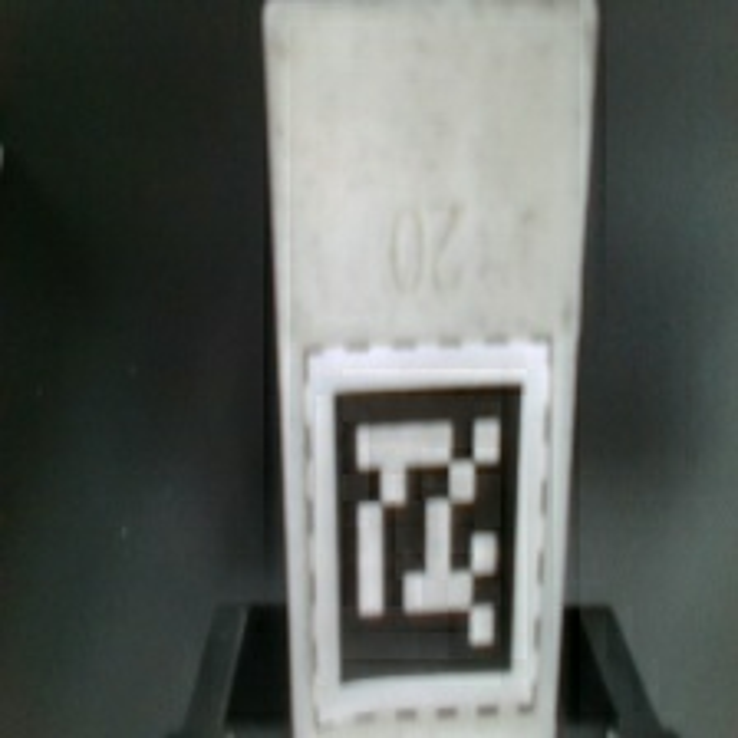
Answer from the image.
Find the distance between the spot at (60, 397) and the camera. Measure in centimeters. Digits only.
10.1
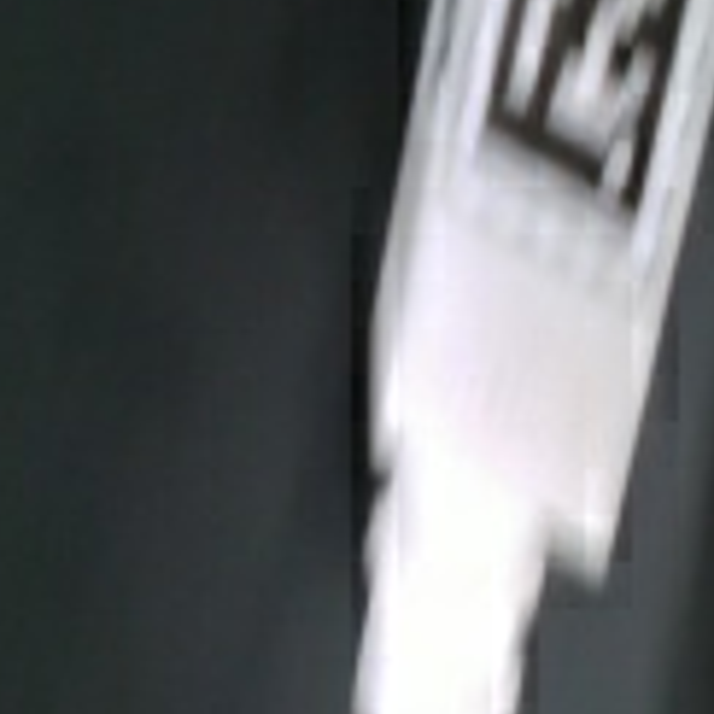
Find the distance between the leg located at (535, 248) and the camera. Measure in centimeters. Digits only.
10.7
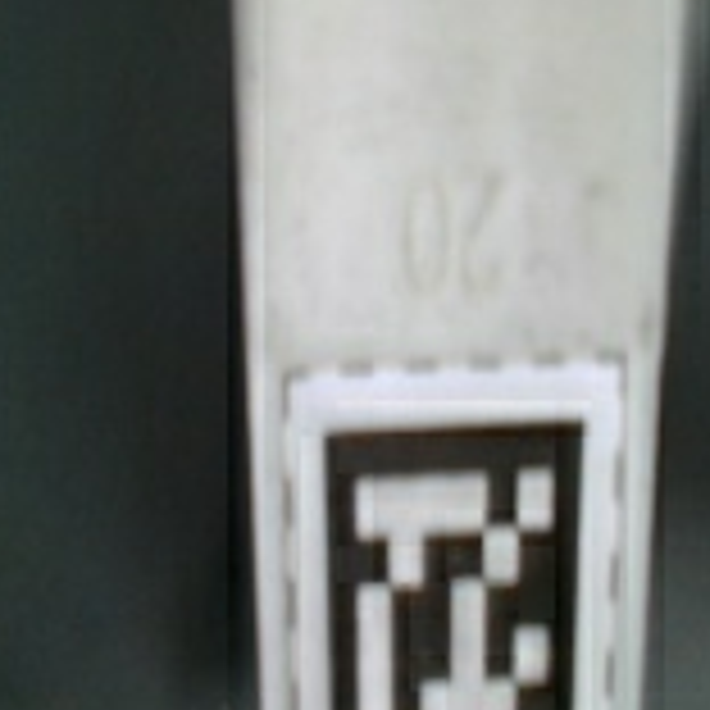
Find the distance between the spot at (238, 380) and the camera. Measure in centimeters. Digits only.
8.3
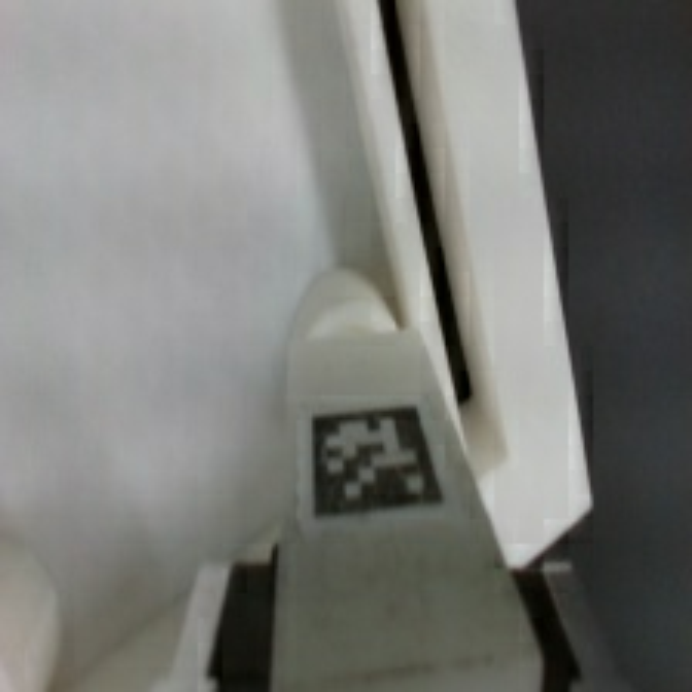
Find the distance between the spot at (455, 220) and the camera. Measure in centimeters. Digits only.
12.3
